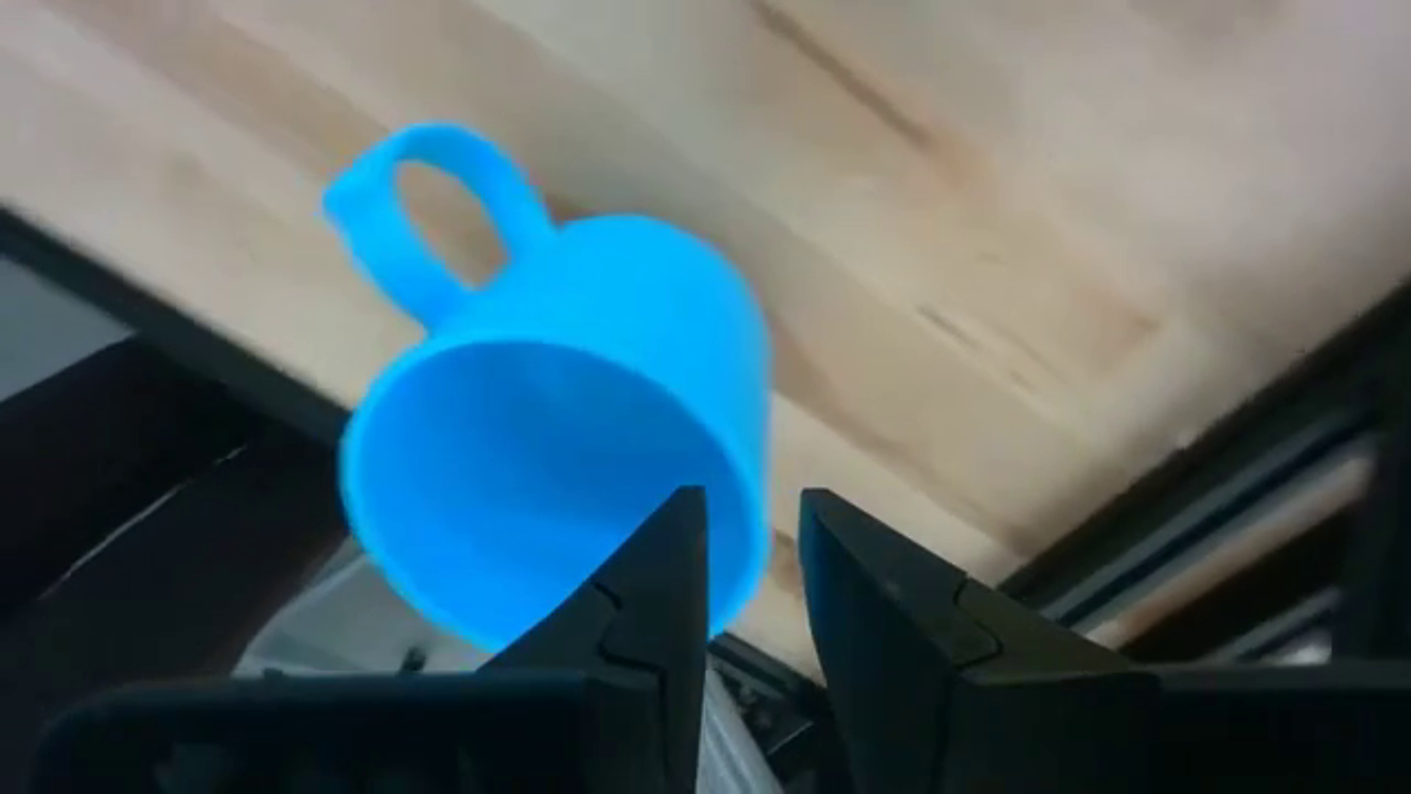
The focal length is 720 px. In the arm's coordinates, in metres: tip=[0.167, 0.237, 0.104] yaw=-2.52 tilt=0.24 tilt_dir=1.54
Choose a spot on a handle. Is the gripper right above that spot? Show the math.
Handle: pixel (404, 267)
Where the gripper would land: (799, 256)
Error right in the image ≈ -0.075 m
Error up in the image ≈ 0.022 m
Image right, in the arm's axes = (cos(yaw), sin(yaw)) = (cos(-2.52), sin(-2.52)) = (-0.813, -0.582)
Image up, in the arm's axes = (-sin(yaw), cos(yaw)) = (0.582, -0.813)
Move = error right × image right + error up × image up = -0.075 × (-0.813, -0.582) + 0.022 × (0.582, -0.813) = (0.074, 0.026) m
Target = tip + move = (0.167, 0.237) + (0.074, 0.026) = (0.241, 0.263) m
Distance to move = √(0.074² + 0.026²) = 0.078 m
Lined up (within 0.02 m)? 0.078 ≥ 0.02, so no
